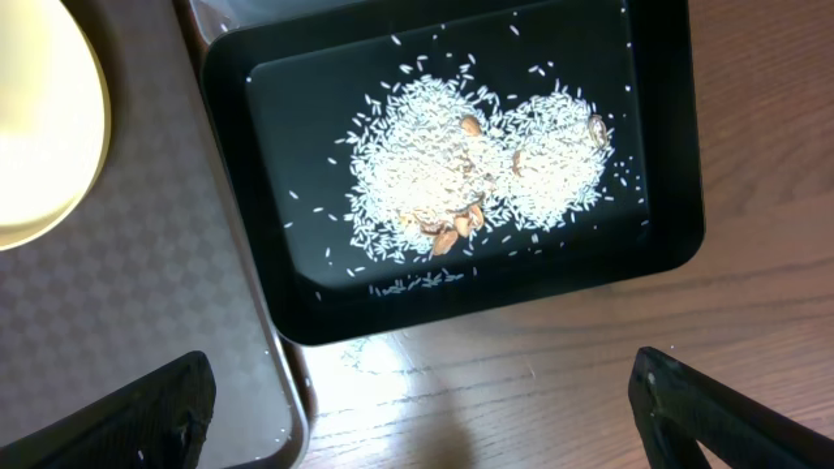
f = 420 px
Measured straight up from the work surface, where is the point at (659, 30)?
19 mm
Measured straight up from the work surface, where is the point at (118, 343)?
0 mm
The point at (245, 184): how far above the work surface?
16 mm
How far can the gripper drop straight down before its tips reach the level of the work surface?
198 mm
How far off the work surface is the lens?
284 mm
